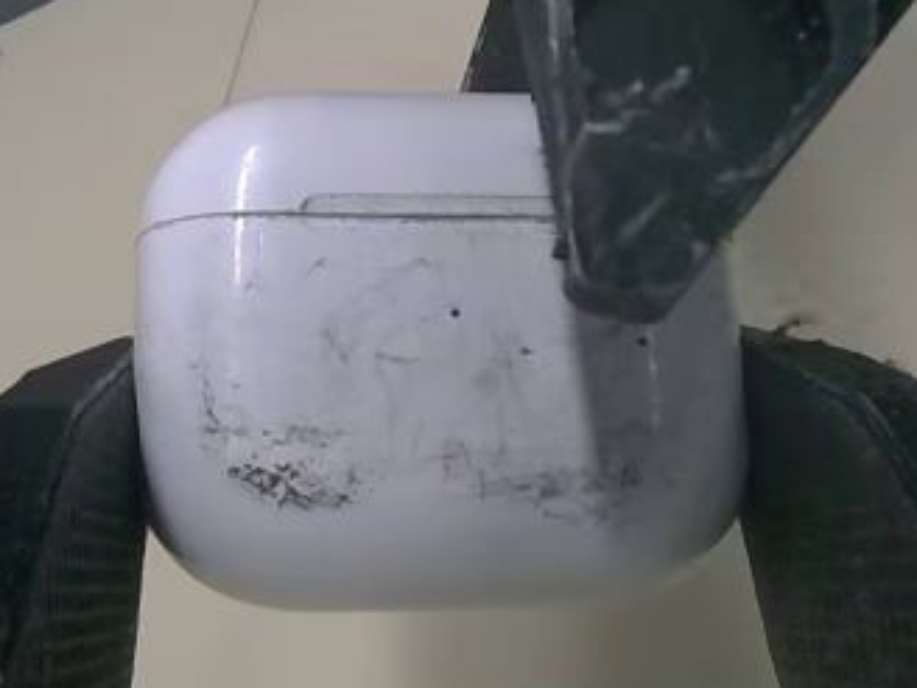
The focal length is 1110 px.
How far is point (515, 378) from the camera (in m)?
0.083
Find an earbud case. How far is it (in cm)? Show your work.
Position in the image: (437, 350)
Edges: (135, 355), (738, 346)
Size in pixels = √((738 - 135)² + (355 - 346)²) = 603 px
Physical size ≈ 4.8 cm
Distance from the camera = focal length · physical size / size in pixels = 1110 · 4.8 / 603 = 8.8 cm
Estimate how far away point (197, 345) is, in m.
0.084
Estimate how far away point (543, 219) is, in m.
0.087
